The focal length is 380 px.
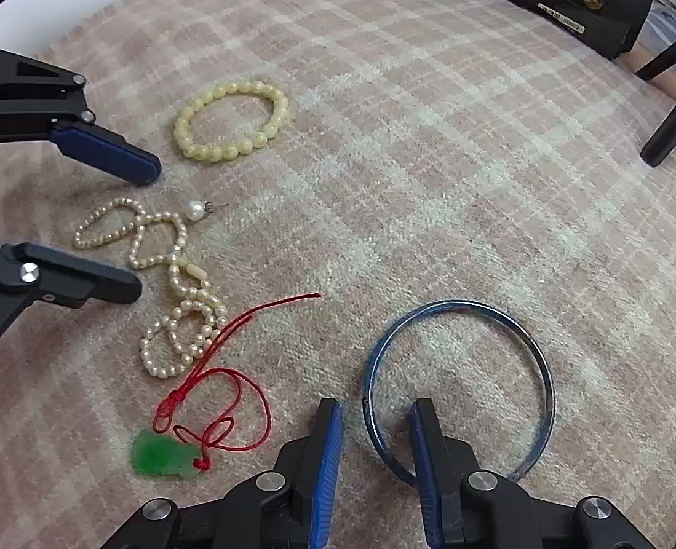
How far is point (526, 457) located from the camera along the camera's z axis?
108mm

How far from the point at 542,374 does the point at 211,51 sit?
266 millimetres

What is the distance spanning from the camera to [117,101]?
19.9 cm

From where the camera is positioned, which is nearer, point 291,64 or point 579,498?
point 579,498

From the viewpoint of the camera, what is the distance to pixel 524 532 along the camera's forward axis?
0.172 feet

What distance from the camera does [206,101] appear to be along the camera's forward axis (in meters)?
0.187

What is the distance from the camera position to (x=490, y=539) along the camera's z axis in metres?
0.054

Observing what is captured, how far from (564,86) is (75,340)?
31.1 cm

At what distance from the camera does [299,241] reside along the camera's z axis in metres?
0.147

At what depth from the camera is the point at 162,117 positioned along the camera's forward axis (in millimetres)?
186

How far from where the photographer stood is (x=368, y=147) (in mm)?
168

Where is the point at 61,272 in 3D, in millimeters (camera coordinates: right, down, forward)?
(-100, -4, 110)

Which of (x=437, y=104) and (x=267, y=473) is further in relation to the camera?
(x=437, y=104)

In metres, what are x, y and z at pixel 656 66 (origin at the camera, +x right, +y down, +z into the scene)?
(0.270, -0.198, 0.206)

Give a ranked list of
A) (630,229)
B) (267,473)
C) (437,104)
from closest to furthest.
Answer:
(267,473)
(630,229)
(437,104)

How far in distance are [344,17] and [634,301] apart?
25.5cm

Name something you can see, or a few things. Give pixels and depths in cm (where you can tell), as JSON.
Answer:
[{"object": "pendant", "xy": [162, 454], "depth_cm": 11.2}, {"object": "blue bangle", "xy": [543, 370]}]

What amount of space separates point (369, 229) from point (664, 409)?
0.150 metres
